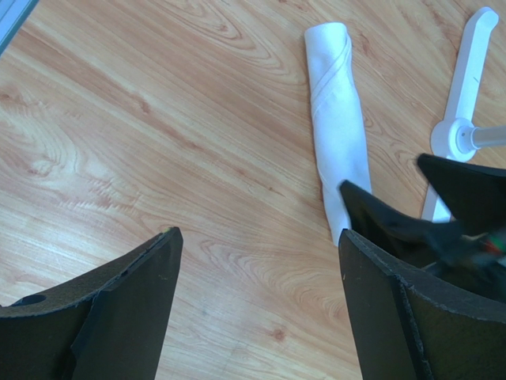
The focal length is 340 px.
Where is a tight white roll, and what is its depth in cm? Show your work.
Pixel: (340, 140)
Edges: (314, 136), (364, 130)
Size in the image = sqrt((364 - 314)^2 + (136 - 130)^2) = 50 px
Real size: about 5.4 cm
Depth = focal length * real size / size in the image = 340 * 5.4 / 50 = 36.7 cm
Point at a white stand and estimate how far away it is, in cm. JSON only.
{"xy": [458, 138], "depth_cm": 42.6}
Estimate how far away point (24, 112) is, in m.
0.280
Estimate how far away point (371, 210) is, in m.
0.233
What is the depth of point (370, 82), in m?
0.412
